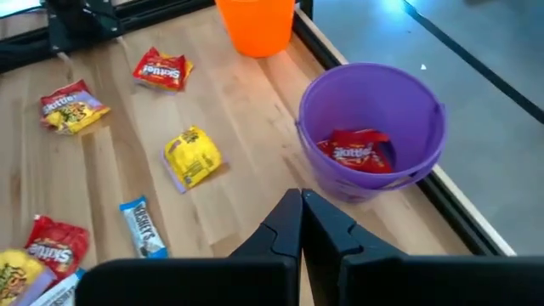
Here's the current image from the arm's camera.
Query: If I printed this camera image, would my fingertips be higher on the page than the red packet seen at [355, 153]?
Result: No.
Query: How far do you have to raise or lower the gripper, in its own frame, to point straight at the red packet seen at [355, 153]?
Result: 2.8 in down.
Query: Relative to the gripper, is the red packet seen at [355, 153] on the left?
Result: No.
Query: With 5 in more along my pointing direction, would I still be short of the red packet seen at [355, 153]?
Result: Yes.
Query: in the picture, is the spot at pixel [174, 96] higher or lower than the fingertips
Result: Higher.
